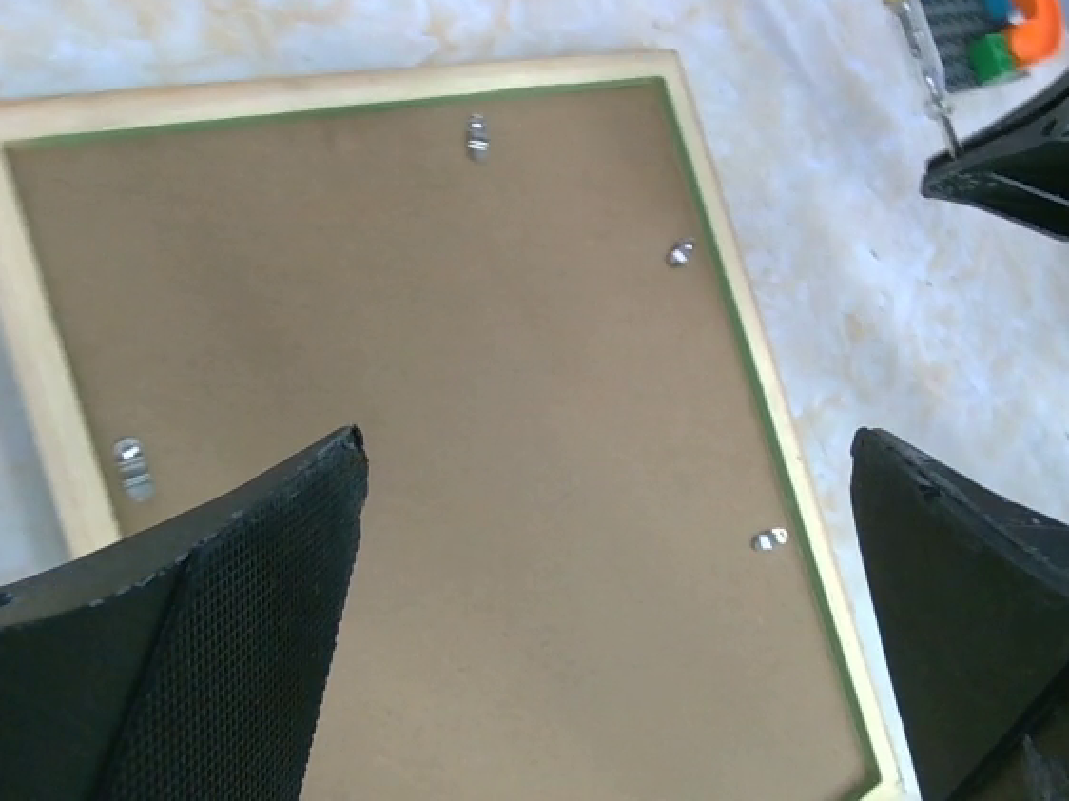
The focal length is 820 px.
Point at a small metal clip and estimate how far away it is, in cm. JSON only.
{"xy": [130, 449], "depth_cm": 30.5}
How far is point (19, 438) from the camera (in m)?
0.291
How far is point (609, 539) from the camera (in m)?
0.407
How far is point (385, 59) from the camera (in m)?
0.389
